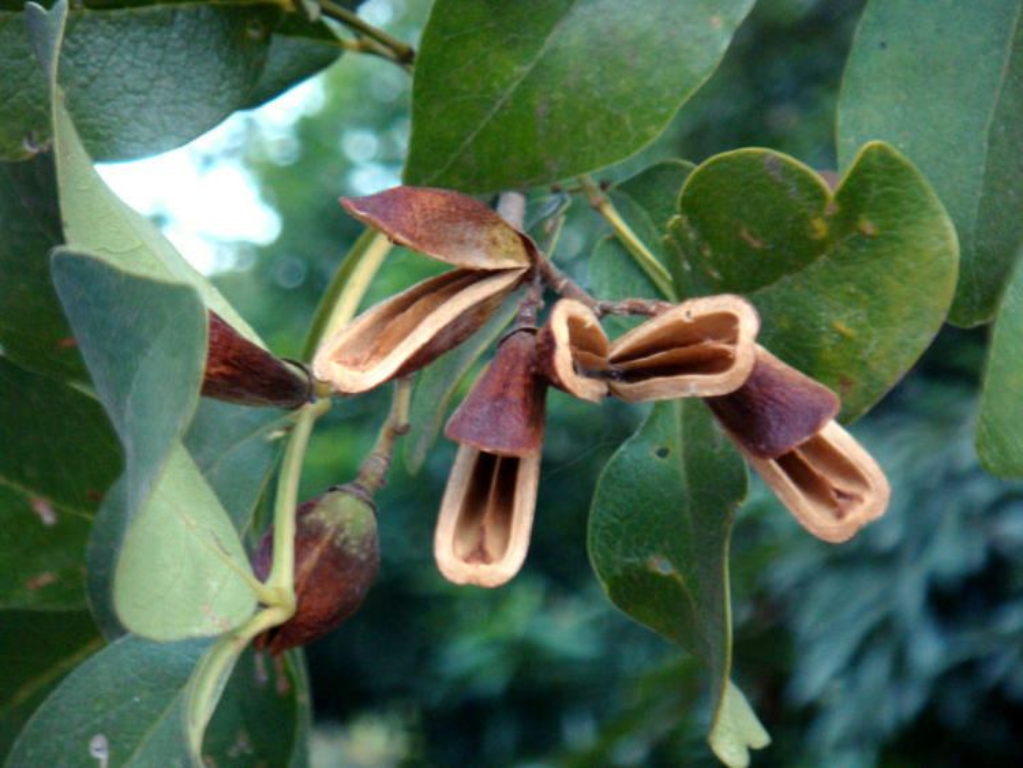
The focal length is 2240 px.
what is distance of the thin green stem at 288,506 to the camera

Approximately 38.2 cm

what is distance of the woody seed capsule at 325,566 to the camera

Approximately 38.5 cm

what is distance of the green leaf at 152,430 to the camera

Approximately 32.1 cm

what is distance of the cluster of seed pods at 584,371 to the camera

Approximately 35.7 cm

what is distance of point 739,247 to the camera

Approximately 37.7 cm

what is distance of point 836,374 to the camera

Approximately 37.0 cm

